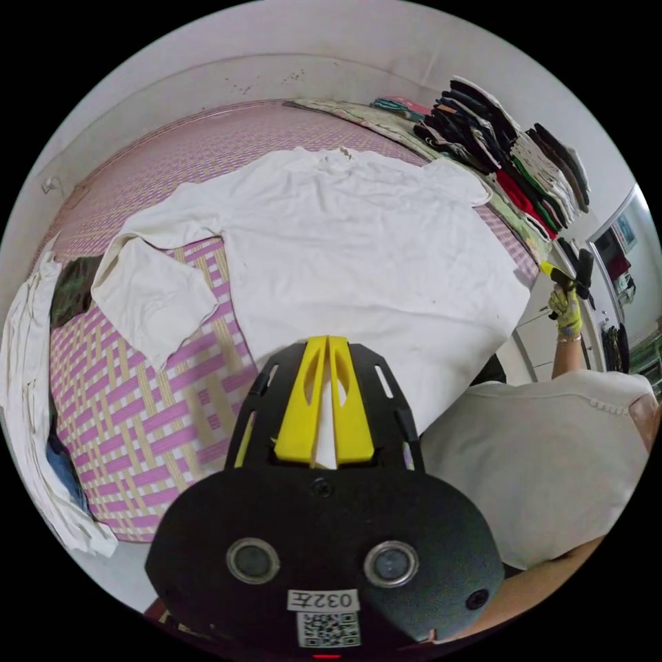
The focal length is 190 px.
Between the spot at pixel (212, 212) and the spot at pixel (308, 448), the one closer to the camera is the spot at pixel (308, 448).
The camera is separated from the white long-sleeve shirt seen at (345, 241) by 253 mm.
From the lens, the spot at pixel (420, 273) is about 257 mm away.
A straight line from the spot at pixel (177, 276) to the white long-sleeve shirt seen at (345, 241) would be 225 mm long.
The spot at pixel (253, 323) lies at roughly 188 mm from the camera.
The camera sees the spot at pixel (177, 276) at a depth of 185 mm.
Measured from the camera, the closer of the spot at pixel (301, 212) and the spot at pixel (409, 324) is the spot at pixel (409, 324).
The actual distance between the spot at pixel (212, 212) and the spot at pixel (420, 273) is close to 337 mm.
